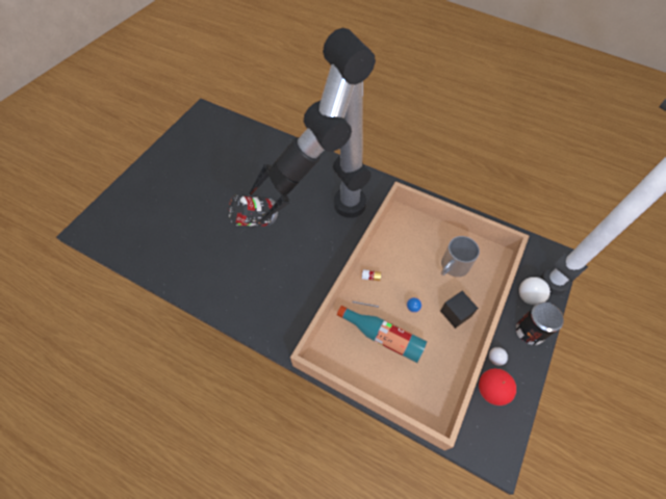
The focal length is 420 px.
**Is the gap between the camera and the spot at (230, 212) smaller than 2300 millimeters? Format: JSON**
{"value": true}

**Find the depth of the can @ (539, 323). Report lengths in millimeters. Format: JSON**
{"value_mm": 984}

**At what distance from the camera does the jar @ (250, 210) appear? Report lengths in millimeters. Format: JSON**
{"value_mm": 1006}

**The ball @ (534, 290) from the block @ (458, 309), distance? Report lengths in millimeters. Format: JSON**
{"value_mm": 208}

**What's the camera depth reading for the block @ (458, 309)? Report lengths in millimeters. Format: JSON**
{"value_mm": 1052}

